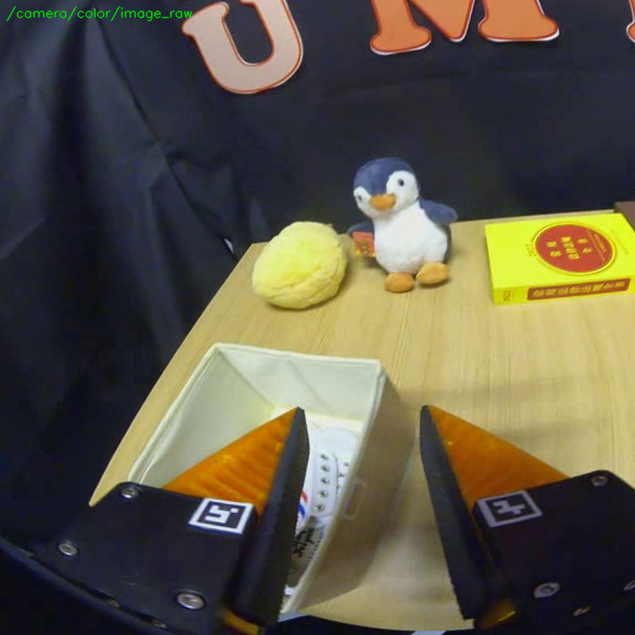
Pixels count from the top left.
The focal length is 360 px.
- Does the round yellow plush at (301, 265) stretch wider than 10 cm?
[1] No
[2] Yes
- [2] Yes
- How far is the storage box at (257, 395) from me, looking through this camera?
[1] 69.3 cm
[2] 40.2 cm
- [2] 40.2 cm
